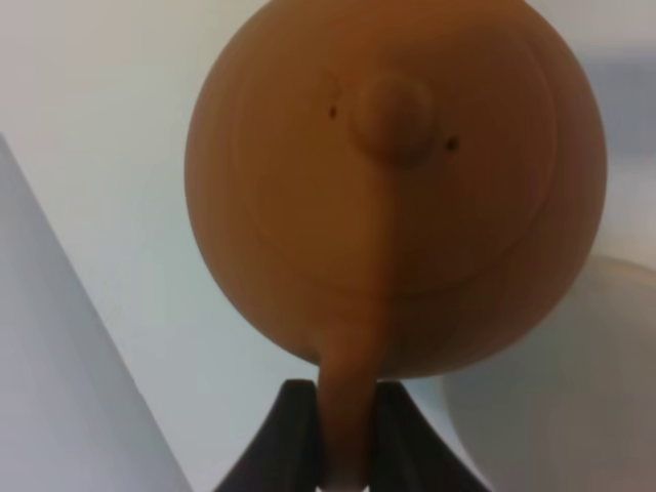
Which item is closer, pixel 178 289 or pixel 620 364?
pixel 620 364

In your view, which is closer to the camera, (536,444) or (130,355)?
(536,444)

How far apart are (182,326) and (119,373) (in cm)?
8.4

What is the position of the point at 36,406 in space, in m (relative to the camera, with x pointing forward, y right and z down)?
(0.392, -0.179, 0.103)

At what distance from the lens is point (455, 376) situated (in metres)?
0.247

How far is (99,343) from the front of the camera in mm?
401

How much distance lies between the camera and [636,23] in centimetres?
16.7

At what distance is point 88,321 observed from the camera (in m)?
0.400

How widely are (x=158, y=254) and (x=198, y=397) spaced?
86 mm

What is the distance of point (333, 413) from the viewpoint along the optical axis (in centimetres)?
10.0

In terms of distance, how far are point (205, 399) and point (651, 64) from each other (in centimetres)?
28.1

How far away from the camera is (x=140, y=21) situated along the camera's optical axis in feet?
0.979

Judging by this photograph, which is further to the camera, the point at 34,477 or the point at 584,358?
the point at 34,477

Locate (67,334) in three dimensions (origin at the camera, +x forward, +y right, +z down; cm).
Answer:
(39.7, -16.2, 5.9)

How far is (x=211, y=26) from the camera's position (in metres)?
0.267

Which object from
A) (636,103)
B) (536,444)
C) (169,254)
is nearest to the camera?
(636,103)

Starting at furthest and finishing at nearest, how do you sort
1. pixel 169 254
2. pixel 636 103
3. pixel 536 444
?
pixel 169 254 → pixel 536 444 → pixel 636 103

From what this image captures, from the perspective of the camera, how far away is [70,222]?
392 mm

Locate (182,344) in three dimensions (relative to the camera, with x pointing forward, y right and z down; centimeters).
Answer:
(35.5, -8.0, 5.9)

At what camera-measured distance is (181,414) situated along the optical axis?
38.0 centimetres

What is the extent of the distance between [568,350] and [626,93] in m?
0.084

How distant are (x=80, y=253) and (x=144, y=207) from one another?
0.084 metres

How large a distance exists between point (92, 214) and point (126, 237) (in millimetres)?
32
